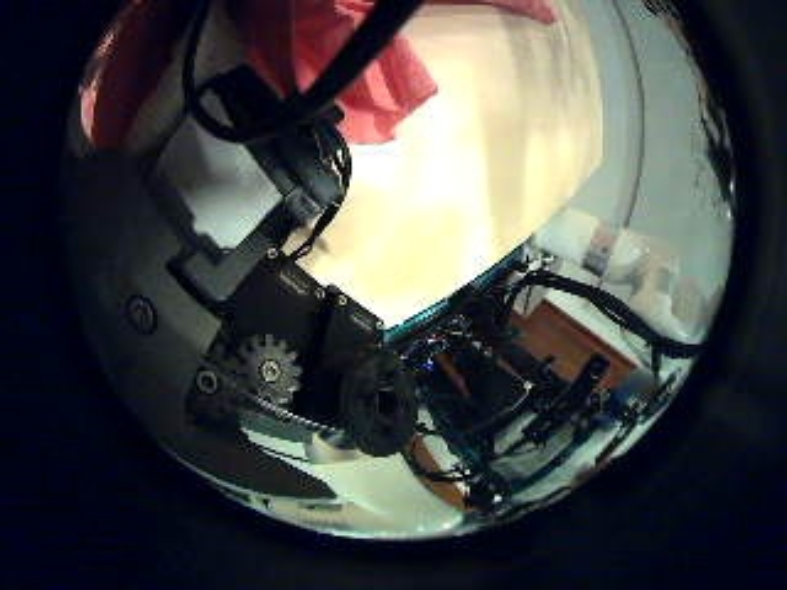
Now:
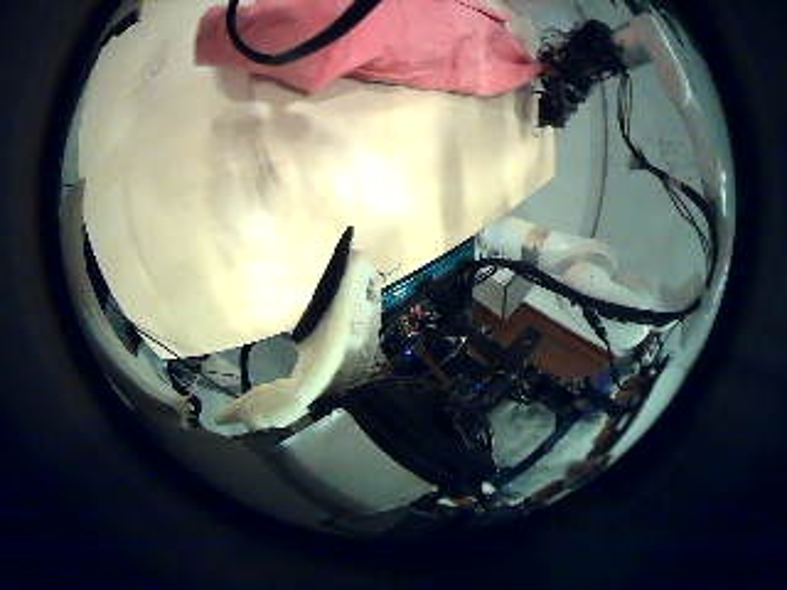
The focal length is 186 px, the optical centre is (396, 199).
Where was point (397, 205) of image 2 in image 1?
[444, 191]
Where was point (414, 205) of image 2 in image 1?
[470, 191]
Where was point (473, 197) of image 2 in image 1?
[538, 183]
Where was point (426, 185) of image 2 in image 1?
[489, 159]
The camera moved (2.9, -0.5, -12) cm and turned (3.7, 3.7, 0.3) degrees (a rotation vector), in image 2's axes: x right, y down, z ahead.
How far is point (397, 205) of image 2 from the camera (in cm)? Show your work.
Same point in image 1: (444, 191)
Lens distortion: small
Corrected for the turn = (444, 191) rotated by (-3.7, -3.7, -0.3) degrees = (431, 203)
Parallax in x = 431 - 397 = 34 px
Pixels from centre = 431 - 396 = 35 px
Depth = (focal length · move right - pixels from centre · move ahead) / parallax = (186 · 2.9 - 35 · (-12)) / 34 = (539.4 - (-420)) / 34 = 959.4 / 34 = 28.2 cm
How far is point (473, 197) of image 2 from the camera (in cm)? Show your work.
Same point in image 1: (538, 183)
Lens distortion: too large to triangulate
Estimated depth ≈ 34.6 cm
